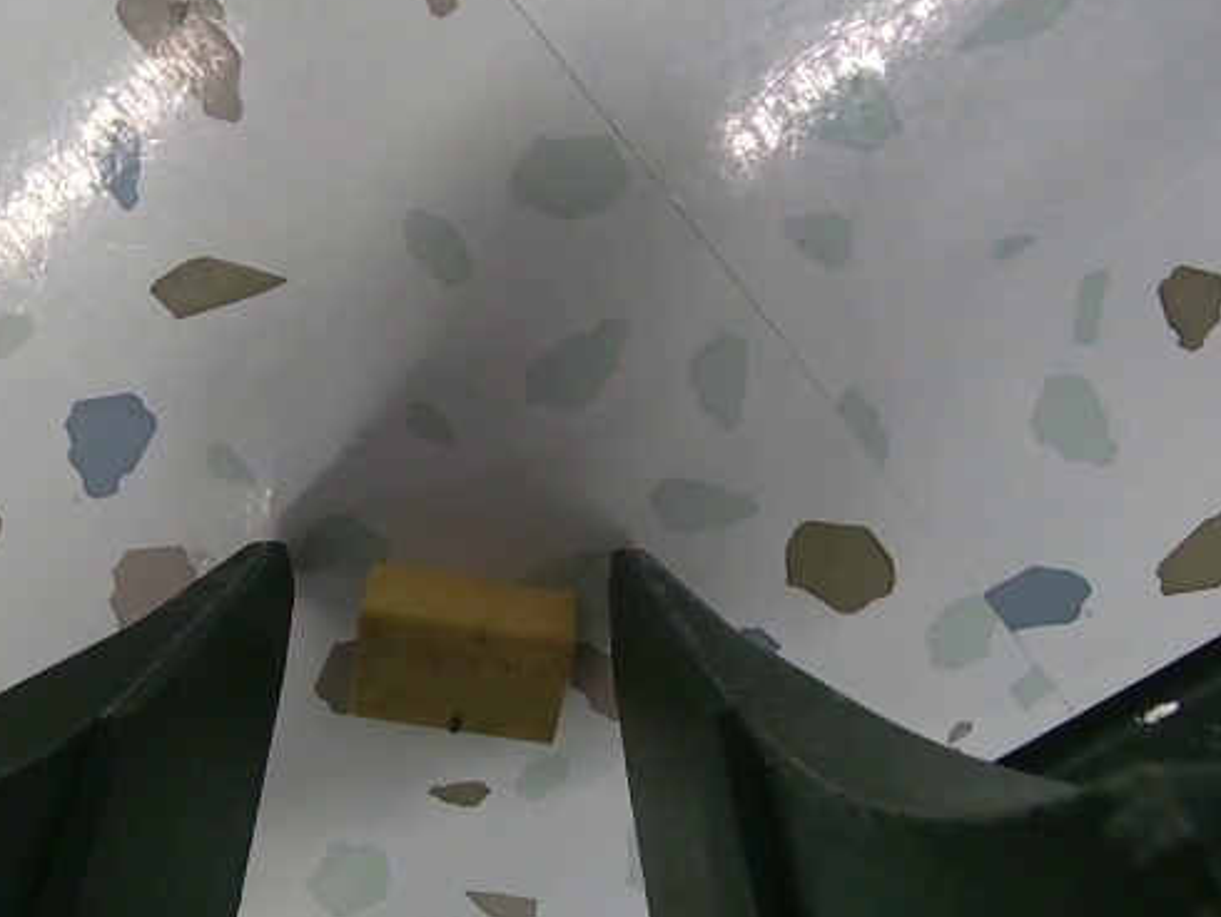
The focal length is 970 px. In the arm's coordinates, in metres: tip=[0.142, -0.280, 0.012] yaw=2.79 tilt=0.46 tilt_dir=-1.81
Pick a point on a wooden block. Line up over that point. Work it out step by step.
Wooden block: pixel (462, 654)
Where the gripper would land: (448, 567)
Error right in the picture: about 0.003 m
Error up in the picture: about -0.010 m
Picture right, in the arm's axes = (cos(yaw), sin(yaw)) = (cos(2.79), sin(2.79)) = (-0.939, 0.344)
Picture up, in the arm's axes = (-sin(yaw), cos(yaw)) = (-0.344, -0.939)
Move = error right * picture right + error up * picture up = 0.003 * (-0.939, 0.344) + (-0.010) * (-0.344, -0.939) = (0.001, 0.010) m
Goal = tip + move = (0.142, -0.280) + (0.001, 0.010) = (0.143, -0.270) m
Distance to move = sqrt(0.001^2 + 0.010^2) = 0.010 m
Already lined up (within 0.02 m)? 0.010 < 0.02, so yes
